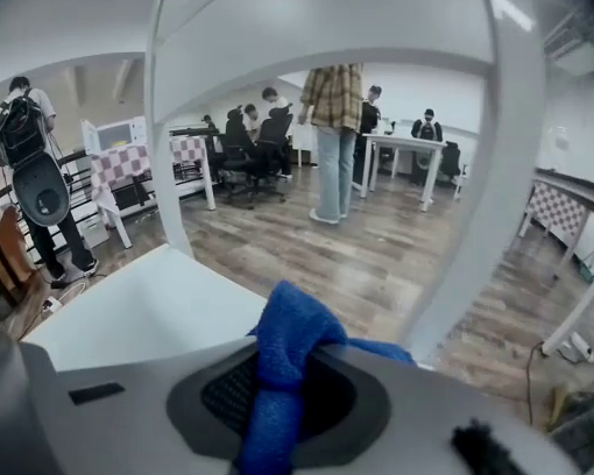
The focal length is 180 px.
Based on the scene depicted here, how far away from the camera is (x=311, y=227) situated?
1340mm

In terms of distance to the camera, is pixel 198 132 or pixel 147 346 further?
pixel 198 132

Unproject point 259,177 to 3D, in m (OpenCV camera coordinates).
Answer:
(-0.427, -0.692, 1.928)

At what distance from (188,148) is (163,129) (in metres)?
1.496

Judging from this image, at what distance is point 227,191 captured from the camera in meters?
2.430

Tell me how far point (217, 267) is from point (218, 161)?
73.17 inches

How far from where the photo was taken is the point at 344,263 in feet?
3.092

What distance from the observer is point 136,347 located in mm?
103

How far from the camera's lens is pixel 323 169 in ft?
4.065

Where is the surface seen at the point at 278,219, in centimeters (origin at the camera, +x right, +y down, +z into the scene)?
(-15.3, -15.5, 148.0)

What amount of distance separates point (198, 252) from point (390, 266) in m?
1.170

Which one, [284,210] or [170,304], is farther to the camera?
[284,210]

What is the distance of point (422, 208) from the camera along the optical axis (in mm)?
1811

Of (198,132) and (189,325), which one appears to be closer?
(189,325)

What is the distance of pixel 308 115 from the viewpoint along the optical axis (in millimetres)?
1132

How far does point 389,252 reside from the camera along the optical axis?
1043 mm

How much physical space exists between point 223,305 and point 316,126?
4.356 feet

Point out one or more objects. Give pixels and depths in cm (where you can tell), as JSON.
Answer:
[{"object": "plaid shirt", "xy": [334, 121], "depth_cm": 104.5}, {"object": "backpack", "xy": [26, 137]}]
